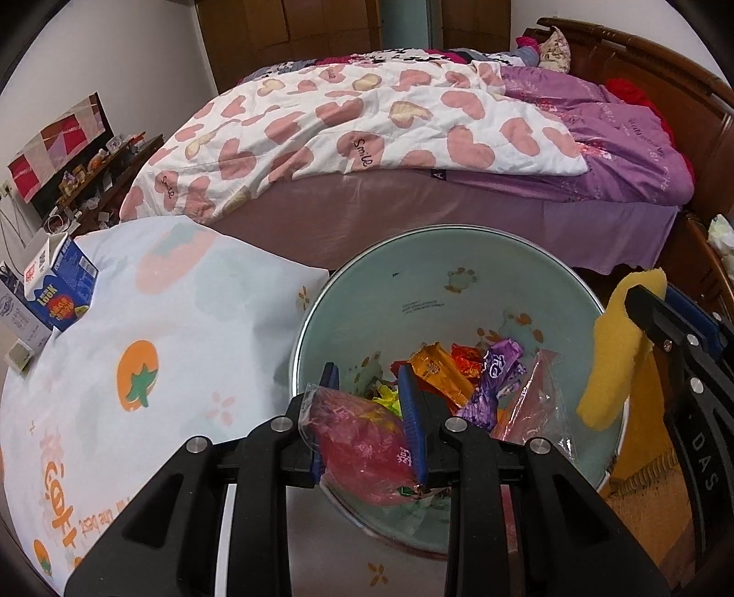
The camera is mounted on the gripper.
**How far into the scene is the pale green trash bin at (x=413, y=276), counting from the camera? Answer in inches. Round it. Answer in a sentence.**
From where the picture was taken, the pale green trash bin at (x=413, y=276) is about 9 inches away.

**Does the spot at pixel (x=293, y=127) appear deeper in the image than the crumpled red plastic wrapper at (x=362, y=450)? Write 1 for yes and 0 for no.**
1

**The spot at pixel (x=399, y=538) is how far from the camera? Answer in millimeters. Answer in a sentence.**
Seen from the camera, the spot at pixel (x=399, y=538) lies at a depth of 99 millimeters.

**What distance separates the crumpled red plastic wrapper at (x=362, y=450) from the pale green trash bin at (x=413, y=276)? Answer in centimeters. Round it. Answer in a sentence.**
A straight line from the crumpled red plastic wrapper at (x=362, y=450) to the pale green trash bin at (x=413, y=276) would be 18 centimeters long.

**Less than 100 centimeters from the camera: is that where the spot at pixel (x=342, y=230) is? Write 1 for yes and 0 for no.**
1

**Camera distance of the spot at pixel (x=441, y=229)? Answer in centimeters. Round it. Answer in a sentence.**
In this image, the depth of the spot at pixel (x=441, y=229) is roughly 21 centimeters.

